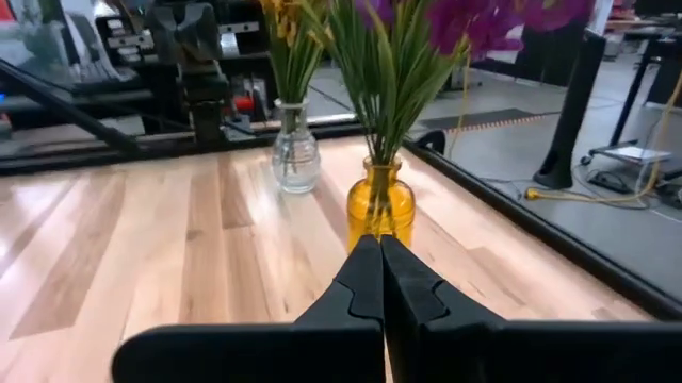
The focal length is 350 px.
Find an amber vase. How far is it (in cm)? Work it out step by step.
Position in the image: (382, 206)
Opposite edges: (347, 204), (415, 204)
Size in pixels = 415 - 347 = 68 px
Actual size ≈ 6.1 cm
Depth = focal length * actual size / size in pixels = 350 * 6.1 / 68 = 31.4 cm
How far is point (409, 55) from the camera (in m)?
0.225
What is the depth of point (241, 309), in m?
0.318
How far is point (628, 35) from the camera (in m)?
2.502
